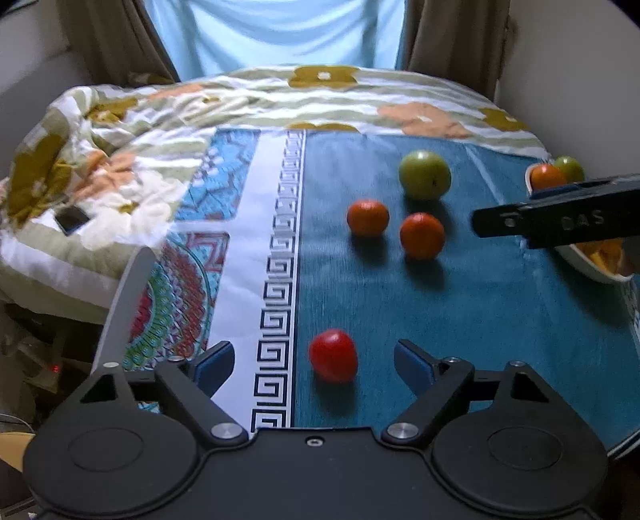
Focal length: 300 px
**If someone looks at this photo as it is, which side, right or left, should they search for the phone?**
left

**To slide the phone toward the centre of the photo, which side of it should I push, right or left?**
left

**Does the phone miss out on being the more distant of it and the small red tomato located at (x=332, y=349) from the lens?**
no

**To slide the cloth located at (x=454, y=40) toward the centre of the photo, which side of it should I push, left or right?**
right

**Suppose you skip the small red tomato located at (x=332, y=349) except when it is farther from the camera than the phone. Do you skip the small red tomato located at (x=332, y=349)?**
yes

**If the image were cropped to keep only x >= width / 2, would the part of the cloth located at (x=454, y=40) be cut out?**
no

